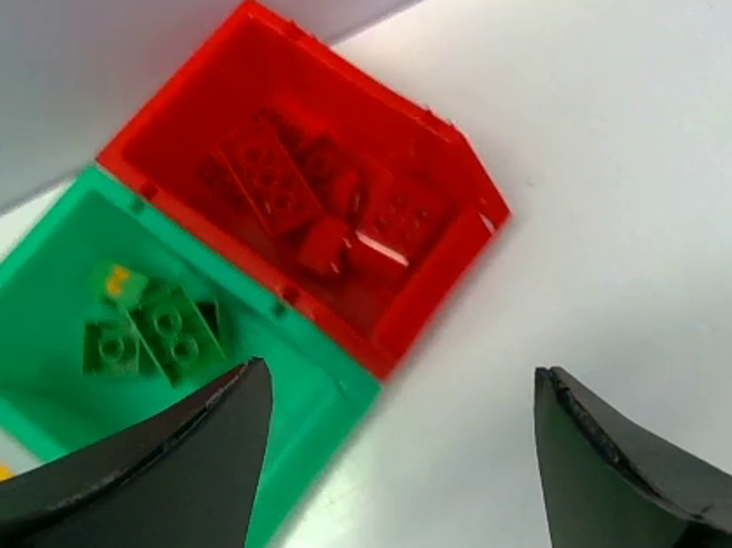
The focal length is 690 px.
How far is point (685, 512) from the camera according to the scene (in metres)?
0.069

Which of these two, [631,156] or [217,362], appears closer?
[217,362]

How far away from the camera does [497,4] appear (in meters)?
0.453

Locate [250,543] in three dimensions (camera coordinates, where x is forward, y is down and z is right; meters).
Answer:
(0.337, 0.133, -0.056)

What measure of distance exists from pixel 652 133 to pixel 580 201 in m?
0.067

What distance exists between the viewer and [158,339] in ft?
1.183

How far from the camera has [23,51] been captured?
0.338 meters

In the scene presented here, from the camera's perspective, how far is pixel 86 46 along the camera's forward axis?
1.164 feet

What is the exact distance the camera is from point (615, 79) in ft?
1.418

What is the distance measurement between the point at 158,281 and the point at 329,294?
0.093 metres

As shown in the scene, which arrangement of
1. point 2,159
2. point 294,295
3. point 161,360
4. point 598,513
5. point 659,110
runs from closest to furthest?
point 598,513 < point 294,295 < point 161,360 < point 2,159 < point 659,110

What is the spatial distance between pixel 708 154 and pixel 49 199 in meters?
0.409

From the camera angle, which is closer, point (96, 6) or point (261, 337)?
point (96, 6)

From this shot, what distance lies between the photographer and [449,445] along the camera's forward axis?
1.242 ft

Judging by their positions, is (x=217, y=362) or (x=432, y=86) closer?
(x=217, y=362)

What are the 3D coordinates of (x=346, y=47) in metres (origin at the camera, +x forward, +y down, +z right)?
(0.453, -0.147, -0.012)

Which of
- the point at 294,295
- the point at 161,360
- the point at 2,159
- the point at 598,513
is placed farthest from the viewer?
the point at 2,159

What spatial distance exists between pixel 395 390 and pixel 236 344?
9.5 cm

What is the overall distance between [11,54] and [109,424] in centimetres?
19.3

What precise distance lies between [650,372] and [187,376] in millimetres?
258

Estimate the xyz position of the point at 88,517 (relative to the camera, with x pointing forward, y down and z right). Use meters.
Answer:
(0.074, 0.026, -0.029)

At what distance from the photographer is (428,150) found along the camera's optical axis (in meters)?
0.361

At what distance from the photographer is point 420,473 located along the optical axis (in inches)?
14.80
